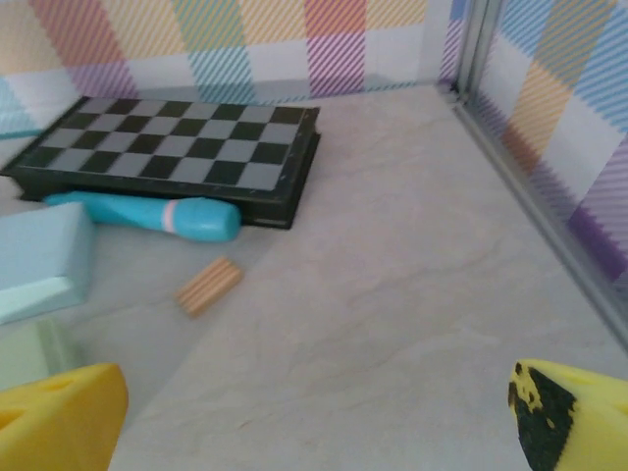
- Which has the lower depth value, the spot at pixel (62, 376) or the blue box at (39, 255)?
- the spot at pixel (62, 376)
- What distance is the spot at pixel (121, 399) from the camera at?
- roughly 0.093m
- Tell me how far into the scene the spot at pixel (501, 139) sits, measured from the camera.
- roughly 0.577m
